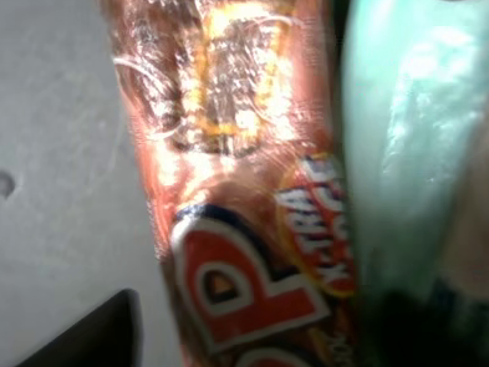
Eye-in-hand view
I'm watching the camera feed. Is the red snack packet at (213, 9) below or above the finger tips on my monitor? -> above
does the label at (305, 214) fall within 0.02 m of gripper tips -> no
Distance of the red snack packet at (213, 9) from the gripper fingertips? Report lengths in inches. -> 3 in
